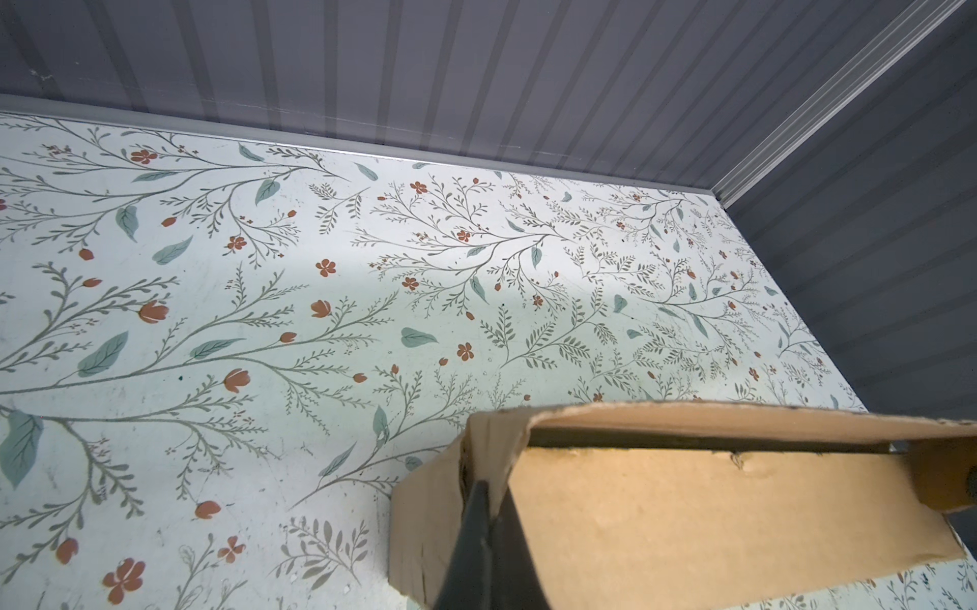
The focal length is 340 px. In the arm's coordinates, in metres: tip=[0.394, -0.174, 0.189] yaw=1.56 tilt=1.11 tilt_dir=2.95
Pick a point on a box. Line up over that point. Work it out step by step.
Box: at (636, 505)
Going straight down, the gripper lands at: (443, 521)
Error right in the image ≈ 0.060 m
Error up in the image ≈ 0.003 m
Image right, in the arm's axes = (cos(yaw), sin(yaw)) = (cos(1.56), sin(1.56)) = (0.011, 1.000)
Image up, in the arm's axes = (-sin(yaw), cos(yaw)) = (-1.000, 0.011)
Move = error right × image right + error up × image up = 0.060 × (0.011, 1.000) + 0.003 × (-1.000, 0.011) = (-0.002, 0.060) m
Target = tip + move = (0.394, -0.174) + (-0.002, 0.060) = (0.392, -0.114) m
Length of the move = √((-0.002)² + 0.060²) = 0.060 m
Lined up to begin with (within 0.02 m)? 0.060 ≥ 0.02, so no
